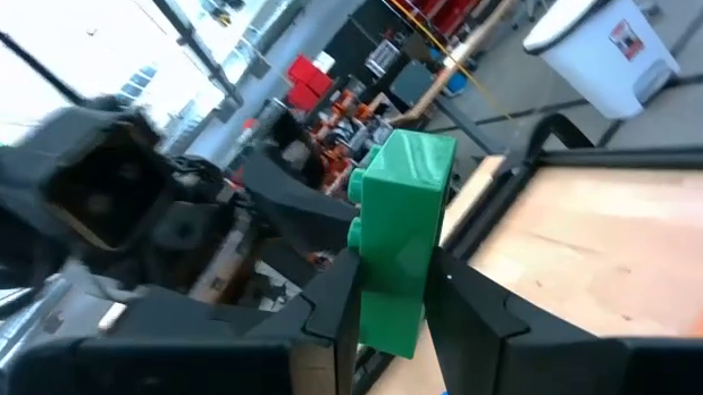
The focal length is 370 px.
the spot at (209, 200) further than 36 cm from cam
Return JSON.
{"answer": false}
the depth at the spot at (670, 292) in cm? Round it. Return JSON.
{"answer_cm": 31}
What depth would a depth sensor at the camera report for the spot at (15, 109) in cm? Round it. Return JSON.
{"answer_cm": 285}
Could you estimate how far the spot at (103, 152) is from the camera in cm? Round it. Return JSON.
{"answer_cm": 15}
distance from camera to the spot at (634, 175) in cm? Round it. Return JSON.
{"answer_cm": 42}
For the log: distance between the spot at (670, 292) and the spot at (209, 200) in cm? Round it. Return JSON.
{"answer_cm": 37}
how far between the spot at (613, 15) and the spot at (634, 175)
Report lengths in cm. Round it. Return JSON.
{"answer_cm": 165}
